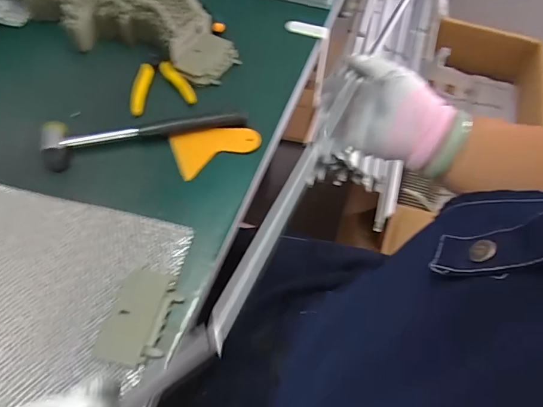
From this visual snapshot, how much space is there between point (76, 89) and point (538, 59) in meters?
1.065

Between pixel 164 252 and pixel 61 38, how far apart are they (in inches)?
16.37

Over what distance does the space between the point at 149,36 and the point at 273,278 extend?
36.8 cm

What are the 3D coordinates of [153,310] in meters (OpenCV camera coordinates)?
(-0.110, 0.099, 0.377)

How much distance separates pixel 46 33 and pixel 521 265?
677mm

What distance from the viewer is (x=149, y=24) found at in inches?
21.50

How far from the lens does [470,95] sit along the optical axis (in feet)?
3.339

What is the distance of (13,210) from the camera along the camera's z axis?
0.435 m

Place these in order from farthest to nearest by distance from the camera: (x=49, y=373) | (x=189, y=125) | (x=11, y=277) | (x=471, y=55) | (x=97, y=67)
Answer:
(x=471, y=55), (x=97, y=67), (x=189, y=125), (x=11, y=277), (x=49, y=373)

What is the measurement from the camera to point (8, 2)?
0.574 meters

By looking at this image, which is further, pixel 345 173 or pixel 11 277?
pixel 345 173

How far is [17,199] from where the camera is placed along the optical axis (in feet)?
1.441

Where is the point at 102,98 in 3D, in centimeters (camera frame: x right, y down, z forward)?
(-28.1, -17.5, 67.3)

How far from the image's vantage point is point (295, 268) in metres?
0.487

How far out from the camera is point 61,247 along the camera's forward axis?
1.375 ft

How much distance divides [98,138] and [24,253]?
0.148 m

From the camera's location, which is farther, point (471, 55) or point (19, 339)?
point (471, 55)

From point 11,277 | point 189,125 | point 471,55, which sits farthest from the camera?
point 471,55

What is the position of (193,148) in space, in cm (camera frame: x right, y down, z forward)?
(-9.4, -6.6, 48.8)

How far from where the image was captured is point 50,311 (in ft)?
1.253

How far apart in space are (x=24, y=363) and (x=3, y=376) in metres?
0.017

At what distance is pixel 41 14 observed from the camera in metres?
0.592

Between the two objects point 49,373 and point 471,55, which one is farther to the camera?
point 471,55
